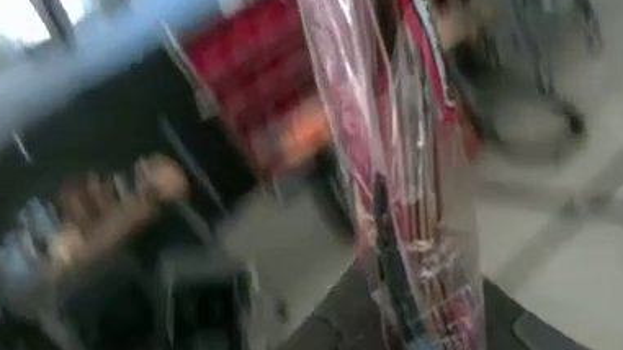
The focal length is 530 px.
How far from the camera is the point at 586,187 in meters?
2.324

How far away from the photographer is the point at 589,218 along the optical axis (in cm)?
212.9

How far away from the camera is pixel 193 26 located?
3622mm

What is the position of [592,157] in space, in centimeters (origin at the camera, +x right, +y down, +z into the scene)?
(137.3, -8.4, 249.1)

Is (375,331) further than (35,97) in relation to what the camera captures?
No

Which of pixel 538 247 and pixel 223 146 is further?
pixel 223 146

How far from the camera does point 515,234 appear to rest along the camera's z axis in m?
2.338

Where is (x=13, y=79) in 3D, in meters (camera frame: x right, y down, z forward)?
(-2.011, -0.649, 3.675)

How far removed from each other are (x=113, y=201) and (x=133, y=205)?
21.0cm

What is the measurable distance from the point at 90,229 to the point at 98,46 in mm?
1466

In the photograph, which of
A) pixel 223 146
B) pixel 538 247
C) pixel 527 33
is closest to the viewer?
pixel 538 247

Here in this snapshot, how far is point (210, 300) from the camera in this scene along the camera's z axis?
0.978 ft

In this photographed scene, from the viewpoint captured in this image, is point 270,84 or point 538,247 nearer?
point 538,247

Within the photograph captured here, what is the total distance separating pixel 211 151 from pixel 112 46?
3.211ft

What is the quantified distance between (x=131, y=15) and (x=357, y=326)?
394.6 cm

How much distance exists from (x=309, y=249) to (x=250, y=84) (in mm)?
1200

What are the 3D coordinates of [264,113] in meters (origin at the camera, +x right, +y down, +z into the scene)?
(-0.327, -0.430, 3.730)

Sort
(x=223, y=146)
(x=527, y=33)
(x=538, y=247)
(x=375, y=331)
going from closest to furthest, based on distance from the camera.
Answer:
(x=375, y=331), (x=538, y=247), (x=527, y=33), (x=223, y=146)

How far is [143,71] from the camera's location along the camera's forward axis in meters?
3.759

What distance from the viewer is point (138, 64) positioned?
3.745 meters

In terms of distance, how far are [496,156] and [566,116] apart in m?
0.451

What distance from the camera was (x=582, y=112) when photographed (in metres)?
2.929

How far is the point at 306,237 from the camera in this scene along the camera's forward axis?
12.192 ft
